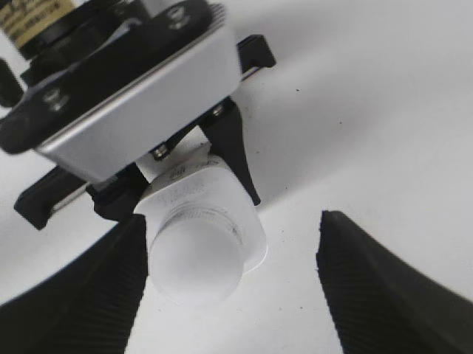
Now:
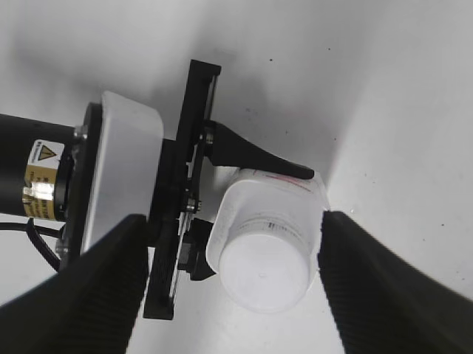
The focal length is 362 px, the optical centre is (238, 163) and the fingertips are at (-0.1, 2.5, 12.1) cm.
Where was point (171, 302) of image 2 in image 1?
[50, 213]
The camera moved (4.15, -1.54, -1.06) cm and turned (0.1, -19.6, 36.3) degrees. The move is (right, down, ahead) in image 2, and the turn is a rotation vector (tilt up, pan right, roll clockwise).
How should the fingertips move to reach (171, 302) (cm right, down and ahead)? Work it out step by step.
In image 1: (50, 213)
Lens distortion: small
Corrected for the turn = (50, 213) rotated by (-0.1, 19.6, -36.3) degrees = (239, 266)
Disparity in x = 239 - 171 = 68 px
Pixels from centre = 239 - 238 = 1 px
Depth = (focal length * move right - pixels from centre * move ahead) / disparity = (362 * 4.15 - 1 * (-1.06)) / 68 = (1502.3 - (-1.06)) / 68 = 1503.36 / 68 = 22.1 cm
Right of the camera = (x - centre x) * depth / focal length = (171 - 238) * 22.1 / 362 = -4.1 cm
Down from the camera = (y - centre y) * depth / focal length = (302 - 163) * 22.1 / 362 = 8.5 cm
Offset = (right, down, depth) - fingertips = (-4.1, 8.5, 22.1) - (-0.1, 2.5, 12.1) = (-4.0, 6.0, 10.0) cm
Would the fingertips close on that exact spot? no
